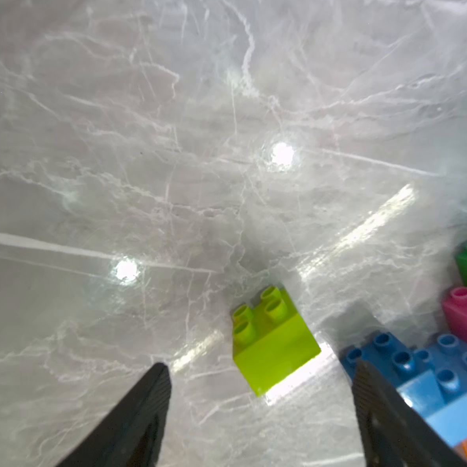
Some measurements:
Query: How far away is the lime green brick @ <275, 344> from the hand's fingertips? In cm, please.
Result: 1.5
